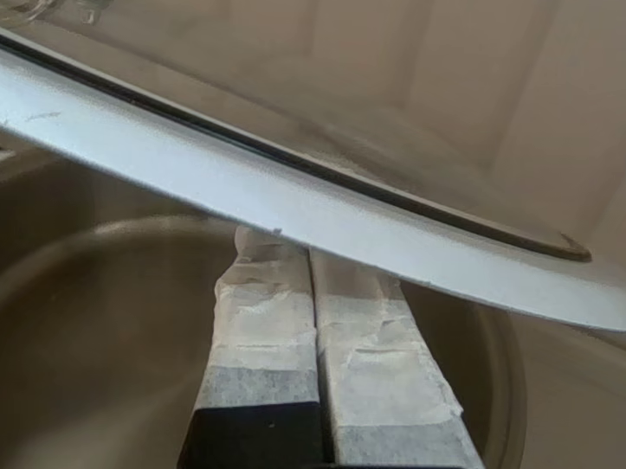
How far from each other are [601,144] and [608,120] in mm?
16

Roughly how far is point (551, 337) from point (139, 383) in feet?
0.969

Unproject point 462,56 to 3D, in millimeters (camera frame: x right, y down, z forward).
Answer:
(95, -114, 364)

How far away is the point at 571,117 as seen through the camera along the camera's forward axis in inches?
13.86

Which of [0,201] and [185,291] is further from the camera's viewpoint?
[185,291]

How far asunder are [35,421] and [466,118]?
327mm

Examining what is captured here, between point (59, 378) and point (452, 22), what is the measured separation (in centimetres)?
32.6

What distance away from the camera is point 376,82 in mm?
401

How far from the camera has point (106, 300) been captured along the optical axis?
1.224ft

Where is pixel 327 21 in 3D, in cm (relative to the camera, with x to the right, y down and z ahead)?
(1.0, -15.1, 39.3)

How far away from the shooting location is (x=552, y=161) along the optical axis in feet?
1.222

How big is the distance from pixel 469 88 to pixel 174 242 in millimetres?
237

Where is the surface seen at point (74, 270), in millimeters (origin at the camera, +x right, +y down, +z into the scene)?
(-169, 26, 382)

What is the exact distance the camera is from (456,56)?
366mm

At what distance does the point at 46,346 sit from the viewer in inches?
13.17

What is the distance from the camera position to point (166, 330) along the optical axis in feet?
1.210

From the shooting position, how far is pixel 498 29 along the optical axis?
0.346 m

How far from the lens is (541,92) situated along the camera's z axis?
353 mm

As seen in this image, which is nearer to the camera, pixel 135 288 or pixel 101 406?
pixel 101 406

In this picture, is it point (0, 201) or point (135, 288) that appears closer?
point (0, 201)

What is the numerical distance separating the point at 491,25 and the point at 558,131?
3.10 inches
